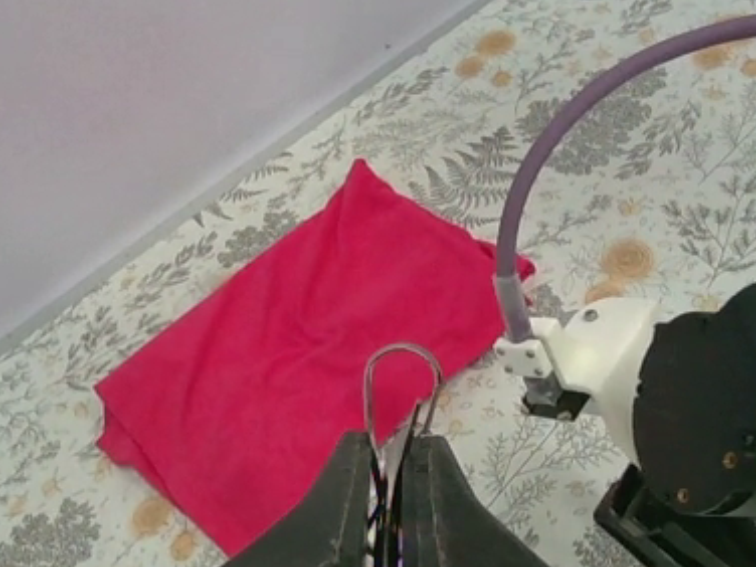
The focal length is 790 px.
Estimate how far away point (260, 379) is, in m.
0.593
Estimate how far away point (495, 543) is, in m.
0.091
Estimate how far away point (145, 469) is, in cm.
57.7
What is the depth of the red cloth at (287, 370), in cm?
60.4
